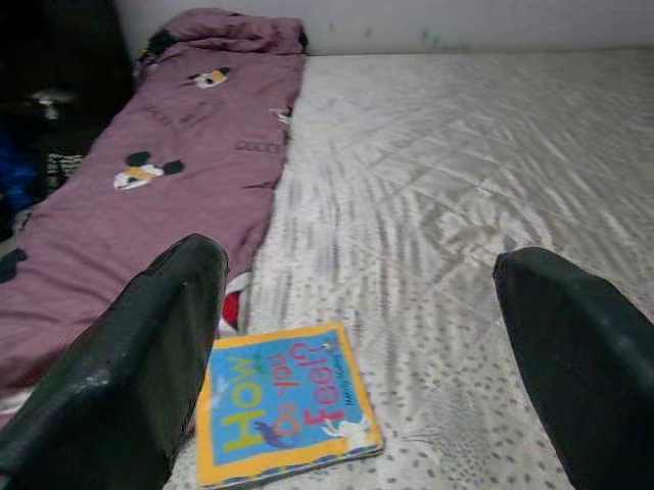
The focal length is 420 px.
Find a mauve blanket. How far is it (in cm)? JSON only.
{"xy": [187, 162], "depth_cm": 85.3}
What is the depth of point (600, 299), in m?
0.071
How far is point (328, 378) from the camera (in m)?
0.492
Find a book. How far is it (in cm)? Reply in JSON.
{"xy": [284, 408], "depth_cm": 46.0}
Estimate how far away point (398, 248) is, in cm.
66.9
